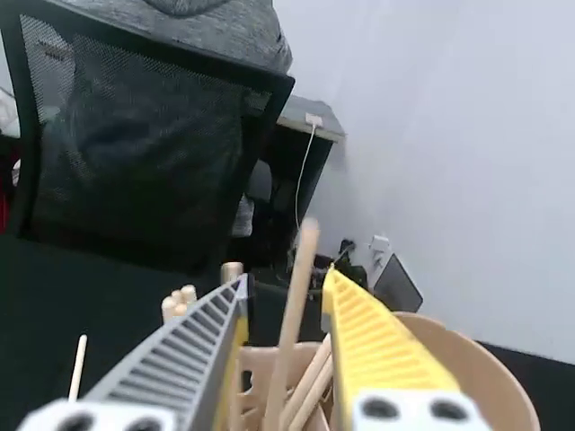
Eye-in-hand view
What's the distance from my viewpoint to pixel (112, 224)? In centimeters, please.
77.3 centimeters.
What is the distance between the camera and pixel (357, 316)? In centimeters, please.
10.5 centimeters.
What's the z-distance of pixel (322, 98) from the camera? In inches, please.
63.3 inches.
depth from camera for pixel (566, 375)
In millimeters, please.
527 millimeters.
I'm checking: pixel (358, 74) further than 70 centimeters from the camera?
Yep.
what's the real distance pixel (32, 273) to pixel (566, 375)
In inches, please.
25.5 inches.
